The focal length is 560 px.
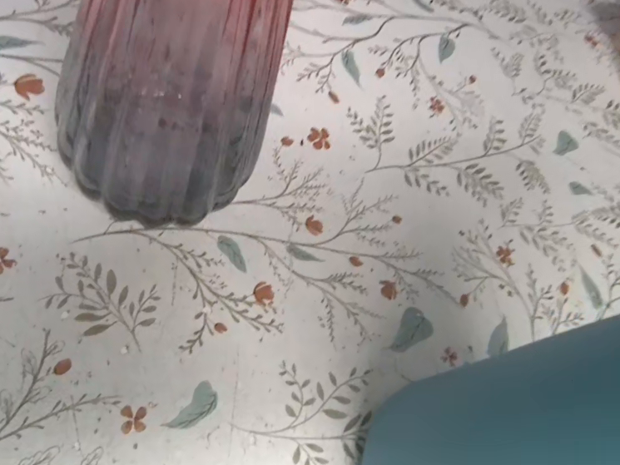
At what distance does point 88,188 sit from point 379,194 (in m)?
0.176

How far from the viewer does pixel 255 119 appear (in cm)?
24.7

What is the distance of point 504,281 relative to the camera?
366mm

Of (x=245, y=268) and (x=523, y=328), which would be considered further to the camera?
(x=523, y=328)

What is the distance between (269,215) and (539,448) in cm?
18.4

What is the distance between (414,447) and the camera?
232 mm

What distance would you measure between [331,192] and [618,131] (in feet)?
0.946

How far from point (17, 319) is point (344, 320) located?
6.43 inches

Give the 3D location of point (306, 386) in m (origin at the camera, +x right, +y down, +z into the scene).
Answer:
(-0.002, 0.073, 0.285)

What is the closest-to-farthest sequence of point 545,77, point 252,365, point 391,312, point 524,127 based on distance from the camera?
point 252,365 → point 391,312 → point 524,127 → point 545,77

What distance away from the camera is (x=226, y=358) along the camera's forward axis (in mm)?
275

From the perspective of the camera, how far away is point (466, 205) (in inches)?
15.00

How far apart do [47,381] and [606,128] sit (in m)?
0.456

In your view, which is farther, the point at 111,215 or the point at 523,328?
the point at 523,328

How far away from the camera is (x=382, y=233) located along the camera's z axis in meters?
0.344

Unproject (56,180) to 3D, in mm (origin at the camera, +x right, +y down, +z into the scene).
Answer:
(-130, -25, 278)

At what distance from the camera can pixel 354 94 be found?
1.263ft

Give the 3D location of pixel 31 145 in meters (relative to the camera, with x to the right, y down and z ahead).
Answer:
(-0.144, -0.042, 0.281)

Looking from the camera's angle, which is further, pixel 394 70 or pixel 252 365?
pixel 394 70

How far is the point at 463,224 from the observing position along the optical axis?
37.2 cm

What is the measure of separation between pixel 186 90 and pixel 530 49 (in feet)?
1.231

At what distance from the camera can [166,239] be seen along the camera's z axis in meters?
0.288

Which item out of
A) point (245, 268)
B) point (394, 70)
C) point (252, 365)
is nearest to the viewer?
point (252, 365)
